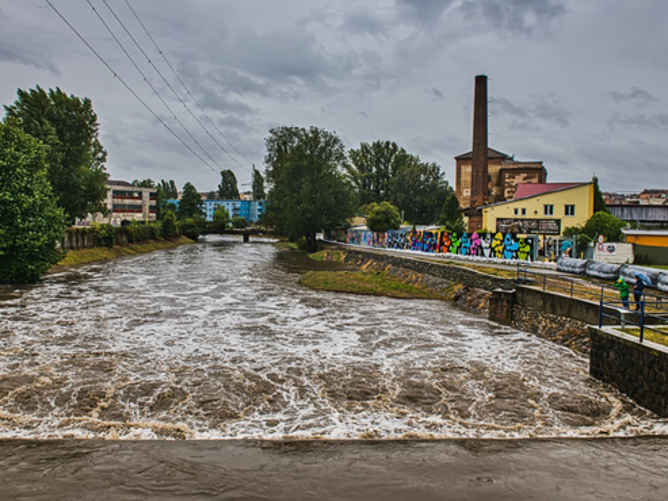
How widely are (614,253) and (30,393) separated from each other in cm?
3267

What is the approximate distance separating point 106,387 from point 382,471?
7.35m

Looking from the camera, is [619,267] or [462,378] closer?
[462,378]

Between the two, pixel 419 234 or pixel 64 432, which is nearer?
pixel 64 432

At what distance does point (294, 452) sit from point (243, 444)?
39.6 inches

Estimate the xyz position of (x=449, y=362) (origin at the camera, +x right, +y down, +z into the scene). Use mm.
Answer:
(3417, 3330, 15491)

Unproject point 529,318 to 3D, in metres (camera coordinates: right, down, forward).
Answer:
(7.89, 2.78, 21.22)

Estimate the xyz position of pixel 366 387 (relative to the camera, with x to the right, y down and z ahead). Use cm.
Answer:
(80, 343, 1289)

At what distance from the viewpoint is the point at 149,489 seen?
7433mm

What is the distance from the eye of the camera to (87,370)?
44.5ft

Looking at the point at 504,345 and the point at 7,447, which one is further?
the point at 504,345

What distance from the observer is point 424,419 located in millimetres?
10877

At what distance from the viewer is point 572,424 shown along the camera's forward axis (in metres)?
10.8

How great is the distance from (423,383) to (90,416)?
25.8ft

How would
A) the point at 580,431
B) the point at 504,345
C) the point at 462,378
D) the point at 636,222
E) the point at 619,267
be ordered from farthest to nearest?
the point at 636,222
the point at 619,267
the point at 504,345
the point at 462,378
the point at 580,431

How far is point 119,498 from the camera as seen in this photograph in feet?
23.4

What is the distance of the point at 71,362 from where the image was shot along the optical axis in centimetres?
1434

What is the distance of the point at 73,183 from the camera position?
5417 cm

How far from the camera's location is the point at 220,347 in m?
16.7

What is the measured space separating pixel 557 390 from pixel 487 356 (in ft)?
11.1

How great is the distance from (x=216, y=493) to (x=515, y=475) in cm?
462

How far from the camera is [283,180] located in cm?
6959

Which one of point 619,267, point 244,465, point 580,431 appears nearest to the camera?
point 244,465
